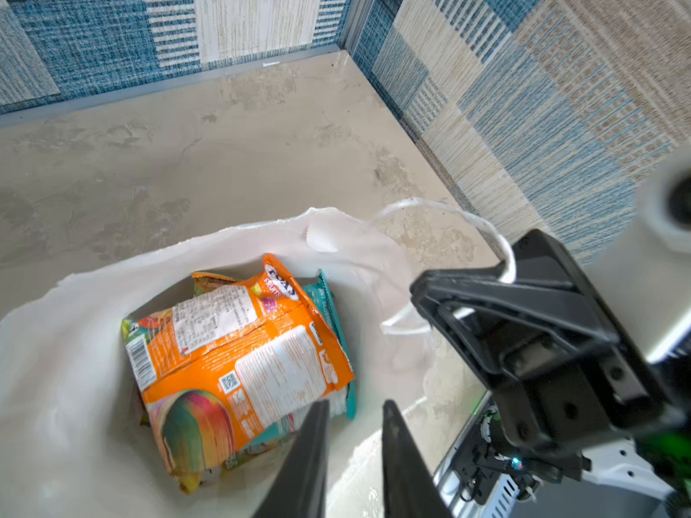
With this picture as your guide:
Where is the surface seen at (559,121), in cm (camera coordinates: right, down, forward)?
(36.0, -21.6, 46.6)

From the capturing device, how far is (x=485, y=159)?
1.959 ft

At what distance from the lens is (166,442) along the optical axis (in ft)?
0.69

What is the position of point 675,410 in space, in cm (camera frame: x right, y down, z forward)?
(13.3, 5.7, 11.4)

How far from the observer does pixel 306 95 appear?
1.913 ft

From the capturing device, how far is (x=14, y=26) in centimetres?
34.8

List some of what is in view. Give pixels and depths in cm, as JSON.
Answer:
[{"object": "teal pouch", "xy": [328, 306], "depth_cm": 29.3}]

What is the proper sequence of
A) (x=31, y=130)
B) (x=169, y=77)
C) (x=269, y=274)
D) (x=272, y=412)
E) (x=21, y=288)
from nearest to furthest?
(x=272, y=412) < (x=269, y=274) < (x=21, y=288) < (x=31, y=130) < (x=169, y=77)

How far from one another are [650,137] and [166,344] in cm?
63.8

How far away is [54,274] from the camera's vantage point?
0.35 meters

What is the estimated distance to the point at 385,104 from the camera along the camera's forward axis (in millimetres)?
658

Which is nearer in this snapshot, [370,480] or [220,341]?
[220,341]

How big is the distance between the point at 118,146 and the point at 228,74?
0.23m

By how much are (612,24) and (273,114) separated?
52.7cm

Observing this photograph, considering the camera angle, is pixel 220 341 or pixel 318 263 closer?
pixel 220 341

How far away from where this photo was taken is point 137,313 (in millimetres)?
249

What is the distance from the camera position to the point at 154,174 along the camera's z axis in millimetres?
431

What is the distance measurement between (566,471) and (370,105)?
2.190 feet
